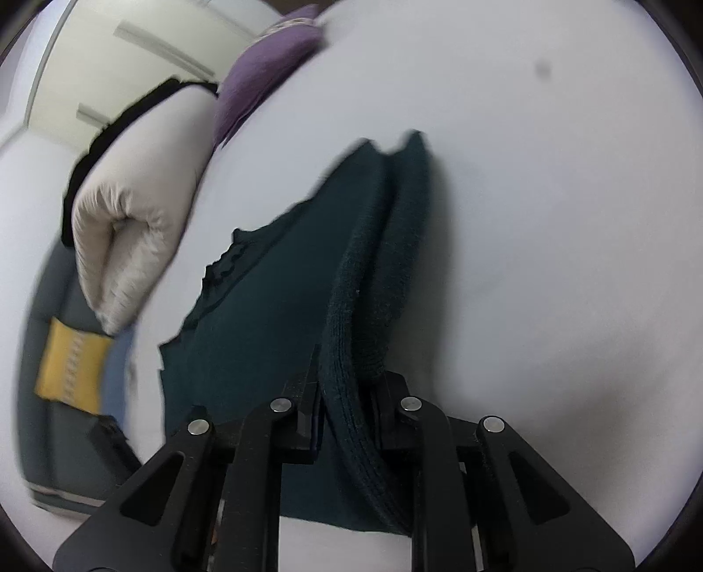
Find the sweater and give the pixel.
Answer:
[351, 308]

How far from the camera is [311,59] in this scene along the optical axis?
0.420 metres

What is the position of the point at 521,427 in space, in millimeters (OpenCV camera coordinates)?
(78, 62, 90)

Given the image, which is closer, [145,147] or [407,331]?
[407,331]

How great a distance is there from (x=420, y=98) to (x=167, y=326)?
1.808 ft

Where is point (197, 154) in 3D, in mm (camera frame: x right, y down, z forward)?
(-384, -347, 574)

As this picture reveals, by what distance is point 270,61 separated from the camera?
15.71 inches

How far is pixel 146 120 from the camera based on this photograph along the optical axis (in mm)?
470

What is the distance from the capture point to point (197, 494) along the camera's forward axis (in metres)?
0.044

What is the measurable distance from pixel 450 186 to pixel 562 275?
8.5 cm

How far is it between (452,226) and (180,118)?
0.776 m

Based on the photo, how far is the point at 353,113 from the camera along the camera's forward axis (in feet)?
0.797

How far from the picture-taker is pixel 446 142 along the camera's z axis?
15.8 centimetres

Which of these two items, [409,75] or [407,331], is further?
[409,75]

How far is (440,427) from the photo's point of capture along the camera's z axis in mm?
66

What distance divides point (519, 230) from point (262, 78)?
58.7 cm

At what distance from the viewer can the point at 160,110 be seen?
1.680 feet

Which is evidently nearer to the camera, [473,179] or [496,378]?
[496,378]
